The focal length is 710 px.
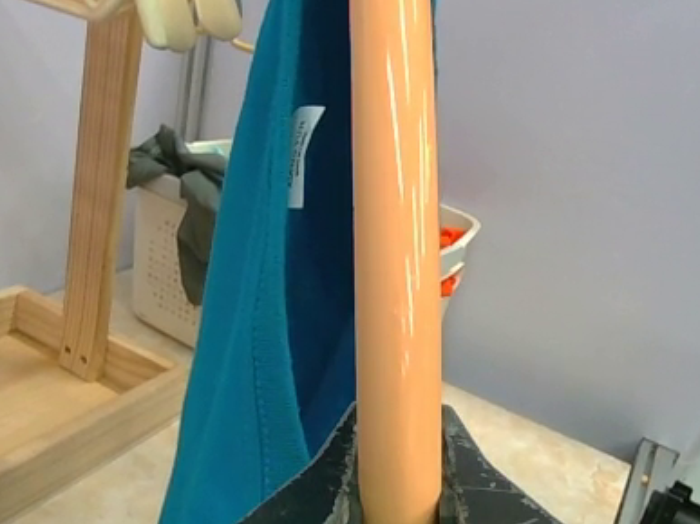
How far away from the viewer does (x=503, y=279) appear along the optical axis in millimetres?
883

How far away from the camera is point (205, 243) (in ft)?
2.382

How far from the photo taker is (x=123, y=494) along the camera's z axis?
593 mm

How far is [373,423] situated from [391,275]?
0.020m

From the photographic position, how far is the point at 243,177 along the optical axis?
173 mm

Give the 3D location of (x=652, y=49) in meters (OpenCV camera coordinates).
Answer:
(0.323, -0.227, 0.755)

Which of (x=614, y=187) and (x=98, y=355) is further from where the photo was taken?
(x=614, y=187)

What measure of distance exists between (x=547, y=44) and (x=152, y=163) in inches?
17.88

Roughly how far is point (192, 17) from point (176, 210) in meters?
0.431

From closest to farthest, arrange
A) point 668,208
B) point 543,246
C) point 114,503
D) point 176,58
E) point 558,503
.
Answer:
point 114,503 < point 558,503 < point 668,208 < point 543,246 < point 176,58

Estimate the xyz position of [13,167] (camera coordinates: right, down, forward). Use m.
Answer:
(-0.386, -0.107, 0.852)

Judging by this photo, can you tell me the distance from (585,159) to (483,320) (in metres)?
0.237

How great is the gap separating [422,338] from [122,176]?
60.4 centimetres

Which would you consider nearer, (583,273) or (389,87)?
(389,87)

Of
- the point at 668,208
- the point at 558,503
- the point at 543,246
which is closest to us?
the point at 558,503

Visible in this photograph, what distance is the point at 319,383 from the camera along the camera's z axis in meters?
0.171

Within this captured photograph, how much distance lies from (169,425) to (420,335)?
2.116 ft

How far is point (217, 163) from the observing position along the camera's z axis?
29.70 inches

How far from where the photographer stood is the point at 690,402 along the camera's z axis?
0.812 meters

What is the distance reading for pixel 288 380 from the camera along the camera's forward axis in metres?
0.164

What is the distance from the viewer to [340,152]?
16.0 centimetres

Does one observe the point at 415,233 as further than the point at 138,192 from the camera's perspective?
No

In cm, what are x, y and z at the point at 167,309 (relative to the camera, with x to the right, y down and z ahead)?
(-21.0, 5.7, 83.2)
